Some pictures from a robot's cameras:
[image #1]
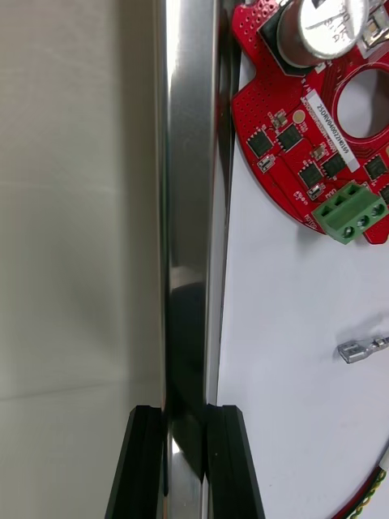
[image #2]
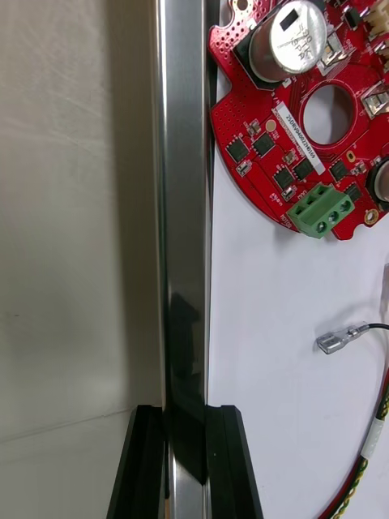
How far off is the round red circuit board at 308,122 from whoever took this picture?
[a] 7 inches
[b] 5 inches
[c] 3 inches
[b] 5 inches
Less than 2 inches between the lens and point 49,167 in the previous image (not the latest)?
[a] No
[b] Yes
[a] No
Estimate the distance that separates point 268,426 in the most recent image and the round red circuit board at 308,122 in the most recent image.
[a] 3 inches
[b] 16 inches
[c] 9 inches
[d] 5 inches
[d] 5 inches
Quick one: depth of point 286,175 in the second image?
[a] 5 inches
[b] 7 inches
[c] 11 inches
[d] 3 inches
[a] 5 inches
